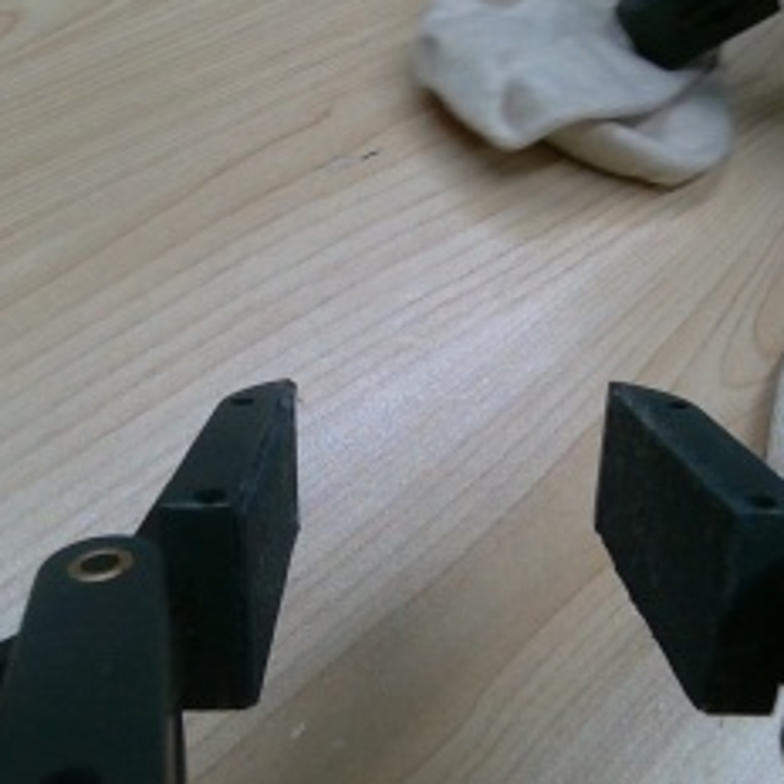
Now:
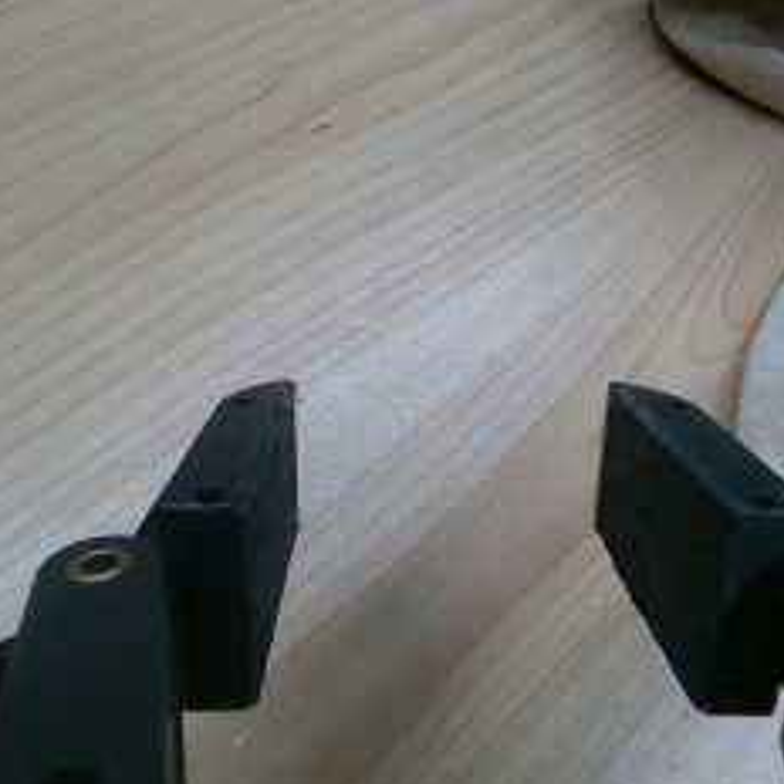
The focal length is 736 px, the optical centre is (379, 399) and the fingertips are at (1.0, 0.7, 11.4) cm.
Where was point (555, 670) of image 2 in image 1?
[597, 676]
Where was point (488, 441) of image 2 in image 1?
[531, 456]
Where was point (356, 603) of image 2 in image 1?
[408, 606]
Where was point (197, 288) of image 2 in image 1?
[254, 303]
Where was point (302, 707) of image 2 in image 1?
[355, 705]
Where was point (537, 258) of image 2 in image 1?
[577, 284]
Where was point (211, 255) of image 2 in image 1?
[267, 271]
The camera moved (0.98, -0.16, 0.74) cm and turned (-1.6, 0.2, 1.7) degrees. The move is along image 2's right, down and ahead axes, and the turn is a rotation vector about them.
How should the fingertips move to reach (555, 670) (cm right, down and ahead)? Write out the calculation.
In image 1: (597, 676)
Lens distortion: small
With the camera's turn undone = (597, 676) rotated by (1.6, -0.2, -1.7) degrees = (600, 646)
Parallax in x = 600 - 555 = 45 px
Pixels from centre = 600 - 379 = 221 px
Depth = (focal length * move right - pixels from centre * move ahead) / parallax = (736 * 0.98 - 221 * 0.74) / 45 = (721.28 - 163.54) / 45 = 557.74 / 45 = 12.4 cm
Right of the camera = (x - centre x) * depth / focal length = (555 - 379) * 12.4 / 736 = 3.0 cm
Down from the camera = (y - centre y) * depth / focal length = (670 - 399) * 12.4 / 736 = 4.6 cm
Offset = (right, down, depth) - fingertips = (3.0, 4.6, 12.4) - (1.0, 0.7, 11.4) = (2.0, 3.9, 1.0) cm
Between the fingers? no
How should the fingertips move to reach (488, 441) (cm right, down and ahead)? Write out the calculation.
In image 1: (531, 456)
Lens distortion: small
With the camera's turn undone = (531, 456) rotated by (1.6, -0.2, -1.7) degrees = (529, 431)
Parallax in x = 529 - 488 = 41 px
Pixels from centre = 529 - 379 = 150 px
Depth = (focal length * move right - pixels from centre * move ahead) / parallax = (736 * 0.98 - 150 * 0.74) / 41 = (721.28 - 111) / 41 = 610.28 / 41 = 14.9 cm
Right of the camera = (x - centre x) * depth / focal length = (488 - 379) * 14.9 / 736 = 2.2 cm
Down from the camera = (y - centre y) * depth / focal length = (441 - 399) * 14.9 / 736 = 0.9 cm
Offset = (right, down, depth) - fingertips = (2.2, 0.9, 14.9) - (1.0, 0.7, 11.4) = (1.2, 0.2, 3.5) cm
Between the fingers? no
